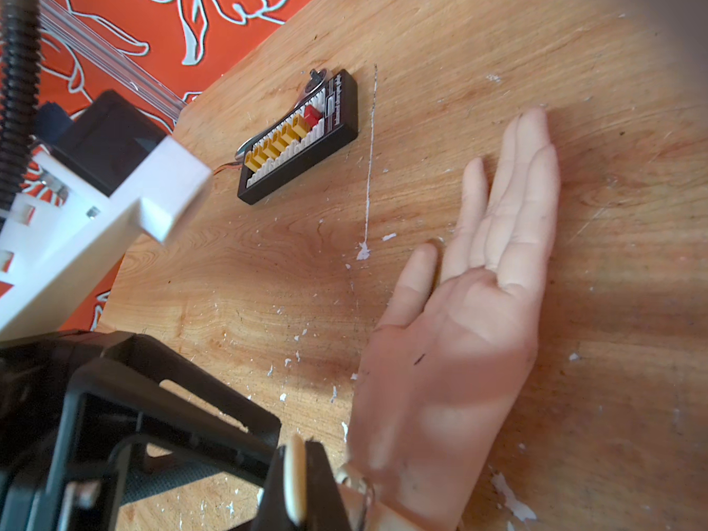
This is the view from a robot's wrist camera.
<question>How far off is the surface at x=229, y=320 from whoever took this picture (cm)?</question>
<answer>31.9</answer>
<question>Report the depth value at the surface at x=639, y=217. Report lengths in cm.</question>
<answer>16.3</answer>
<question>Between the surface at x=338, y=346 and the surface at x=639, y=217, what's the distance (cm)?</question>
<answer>15.7</answer>
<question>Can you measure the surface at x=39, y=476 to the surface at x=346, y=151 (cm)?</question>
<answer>27.4</answer>
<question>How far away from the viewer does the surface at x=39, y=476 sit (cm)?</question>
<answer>7.4</answer>
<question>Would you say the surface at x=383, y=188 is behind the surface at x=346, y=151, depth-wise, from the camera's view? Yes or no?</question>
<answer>no</answer>
